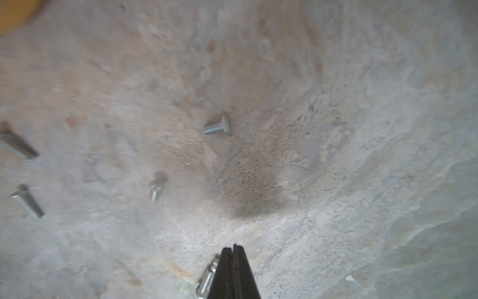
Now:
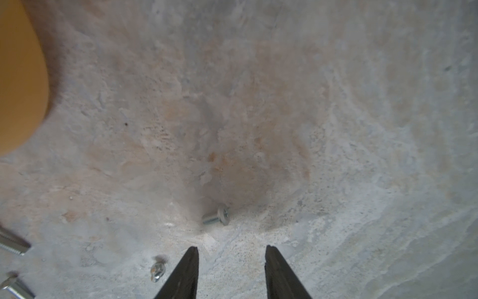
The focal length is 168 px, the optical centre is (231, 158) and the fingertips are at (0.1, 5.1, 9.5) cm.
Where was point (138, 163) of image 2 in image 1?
[135, 56]
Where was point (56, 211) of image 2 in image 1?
[59, 115]
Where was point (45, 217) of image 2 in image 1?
[50, 122]
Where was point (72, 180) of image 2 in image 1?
[72, 77]
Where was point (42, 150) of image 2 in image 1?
[44, 41]
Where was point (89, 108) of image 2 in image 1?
out of view
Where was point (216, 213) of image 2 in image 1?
[219, 122]
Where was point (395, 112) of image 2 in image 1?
out of view
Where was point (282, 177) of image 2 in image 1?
[291, 72]
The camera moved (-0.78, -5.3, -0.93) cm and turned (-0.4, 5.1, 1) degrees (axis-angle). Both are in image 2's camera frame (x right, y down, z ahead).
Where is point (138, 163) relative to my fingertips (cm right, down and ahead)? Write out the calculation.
In image 1: (135, 56)
Lens distortion: small
Without the rotation = (135, 56) rotated by (0.4, -5.1, -1) degrees = (112, 50)
Shift in y = 50 − 163 = -113 px
Pixels from centre = 50 − 158 = -108 px
Depth = (focal length × move down − pixels from centre × move ahead) / shift = (168 × (-5.3) − (-108) × (-0.93)) / (-113) = (-890.4 − 100.44) / (-113) = -990.84 / (-113) = 8.8 cm
Right of the camera = (x − centre x) × depth / focal length = (138 − 231) × 8.8 / 168 = -4.9 cm
Down from the camera = (y − centre y) × depth / focal length = (163 − 158) × 8.8 / 168 = 0.3 cm
Offset = (right, down, depth) − fingertips = (-4.9, 0.3, 8.8) − (0.1, 5.1, 9.5) = (-5.0, -4.8, -0.7) cm
Would the fingertips close on that exact spot? no
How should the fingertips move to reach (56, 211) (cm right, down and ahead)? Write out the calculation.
In image 1: (59, 115)
Lens distortion: small
Without the rotation = (59, 115) rotated by (0.4, -5.1, -1) degrees = (24, 113)
Shift in y = 113 − 211 = -98 px
Pixels from centre = 113 − 158 = -45 px
Depth = (focal length × move down − pixels from centre × move ahead) / shift = (168 × (-5.3) − (-45) × (-0.93)) / (-98) = (-890.4 − 41.85) / (-98) = -932.25 / (-98) = 9.5 cm
Right of the camera ≈ -10.0 cm
Down from the camera ≈ 2.8 cm
Offset = (right, down, depth) − fingertips = (-10.0, 2.8, 9.5) − (0.1, 5.1, 9.5) = (-10.1, -2.3, 0.0) cm
Would the fingertips close on that exact spot? no
